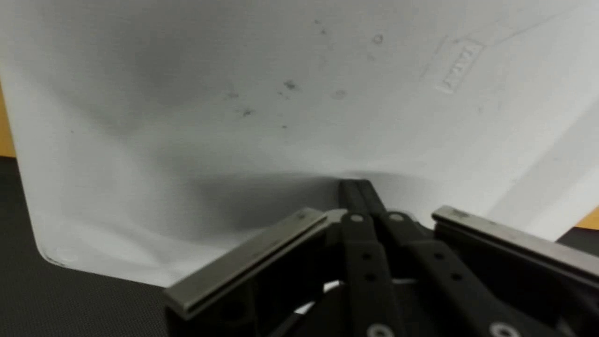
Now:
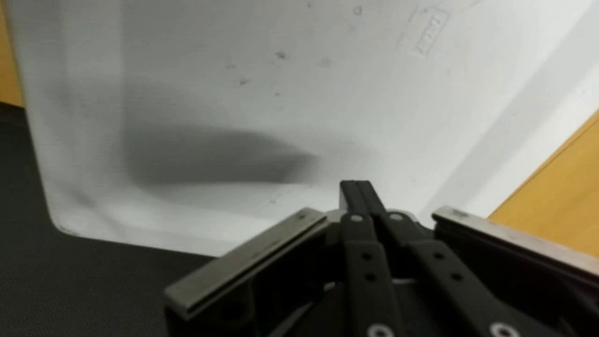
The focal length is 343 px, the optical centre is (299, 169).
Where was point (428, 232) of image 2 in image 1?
on the gripper
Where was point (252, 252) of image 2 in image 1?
on the gripper
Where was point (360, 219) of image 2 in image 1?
on the gripper
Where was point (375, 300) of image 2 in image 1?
on the gripper
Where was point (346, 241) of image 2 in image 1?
on the gripper
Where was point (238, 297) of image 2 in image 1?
on the gripper
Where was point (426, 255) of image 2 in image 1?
on the gripper
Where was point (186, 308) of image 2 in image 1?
on the gripper
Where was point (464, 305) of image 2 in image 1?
on the gripper
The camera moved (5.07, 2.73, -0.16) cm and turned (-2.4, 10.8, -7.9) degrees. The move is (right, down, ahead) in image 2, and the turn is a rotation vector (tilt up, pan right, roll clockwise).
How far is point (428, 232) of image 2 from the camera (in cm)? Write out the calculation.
Match in image 1: it moves with the camera, so can't triangulate
Depth by eye ≈ 13.1 cm
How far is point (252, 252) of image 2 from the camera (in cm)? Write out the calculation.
Match in image 1: it moves with the camera, so can't triangulate
Depth by eye ≈ 10.2 cm
